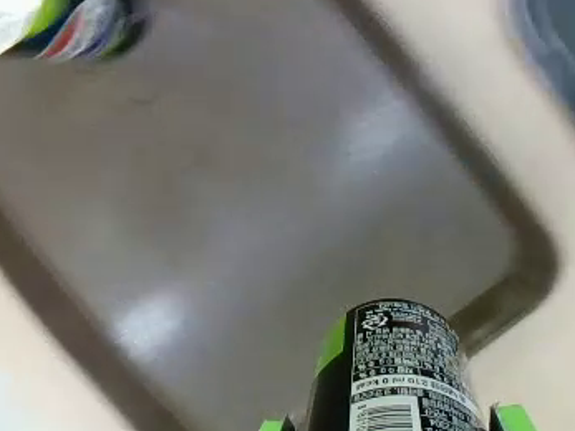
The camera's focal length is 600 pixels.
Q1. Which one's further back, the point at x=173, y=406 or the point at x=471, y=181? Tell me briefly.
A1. The point at x=173, y=406 is further.

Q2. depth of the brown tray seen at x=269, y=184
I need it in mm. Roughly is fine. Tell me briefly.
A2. 349 mm, roughly.

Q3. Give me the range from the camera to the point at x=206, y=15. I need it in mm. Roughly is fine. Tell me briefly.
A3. That's 334 mm.

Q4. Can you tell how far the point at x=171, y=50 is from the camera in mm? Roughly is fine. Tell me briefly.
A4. 343 mm.

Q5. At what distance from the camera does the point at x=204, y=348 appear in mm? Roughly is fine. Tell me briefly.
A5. About 382 mm.

